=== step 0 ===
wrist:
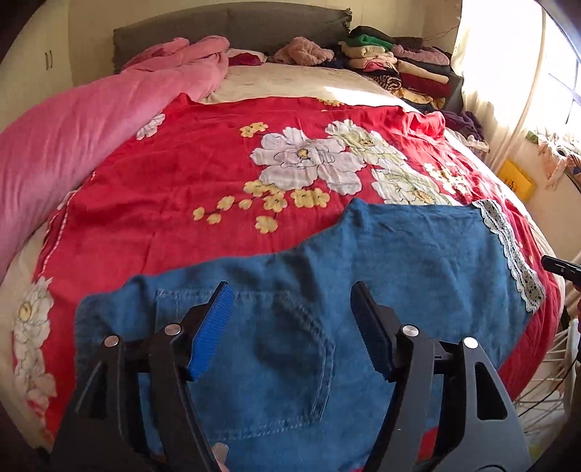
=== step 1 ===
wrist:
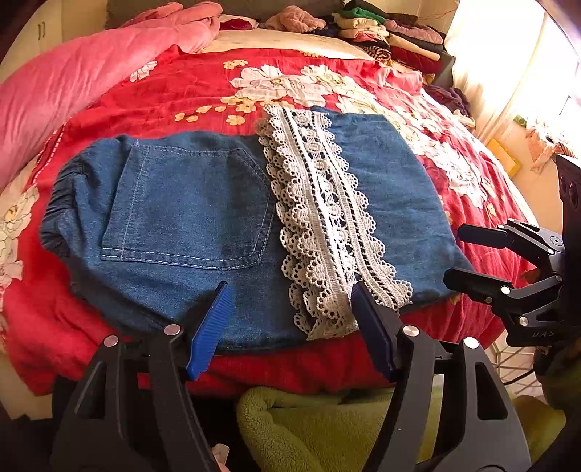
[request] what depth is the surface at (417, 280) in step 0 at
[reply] The distance between the camera and the surface at (417, 280) in step 0 comes out to 18.3 cm.
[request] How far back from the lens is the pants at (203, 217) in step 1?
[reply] The pants at (203, 217) in step 1 has a depth from the camera of 13.8 cm.
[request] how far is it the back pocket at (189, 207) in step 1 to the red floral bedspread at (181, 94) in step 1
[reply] Going straight from the back pocket at (189, 207) in step 1 to the red floral bedspread at (181, 94) in step 1 covers 23.7 cm.
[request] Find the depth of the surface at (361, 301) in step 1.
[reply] The camera is separated from the surface at (361, 301) in step 1 by 9.4 cm.
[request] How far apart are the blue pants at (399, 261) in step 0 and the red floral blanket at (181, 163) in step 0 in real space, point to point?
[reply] The direct distance between the blue pants at (399, 261) in step 0 and the red floral blanket at (181, 163) in step 0 works out to 28.9 cm.
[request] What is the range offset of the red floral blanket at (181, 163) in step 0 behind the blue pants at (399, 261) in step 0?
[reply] From the camera, the red floral blanket at (181, 163) in step 0 is more distant than the blue pants at (399, 261) in step 0 by 7.2 cm.
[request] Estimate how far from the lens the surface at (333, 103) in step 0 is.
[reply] Along the camera's viewing axis, the surface at (333, 103) in step 0 is 46.3 cm out.
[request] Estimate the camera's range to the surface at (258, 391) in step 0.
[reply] The estimated depth of the surface at (258, 391) in step 0 from the camera is 11.5 cm.
